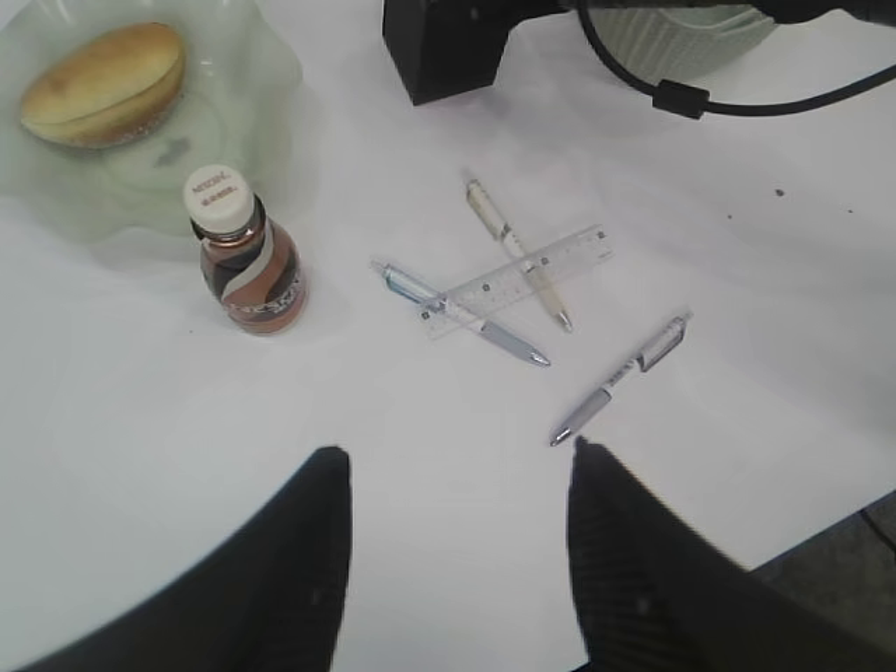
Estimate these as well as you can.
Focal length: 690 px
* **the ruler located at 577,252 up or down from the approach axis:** down
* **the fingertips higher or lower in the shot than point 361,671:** higher
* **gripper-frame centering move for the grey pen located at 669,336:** 158 millimetres right, then 127 millimetres down
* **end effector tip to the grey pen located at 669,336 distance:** 420 millimetres
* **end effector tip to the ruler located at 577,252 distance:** 426 millimetres
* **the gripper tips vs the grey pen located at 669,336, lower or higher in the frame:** lower
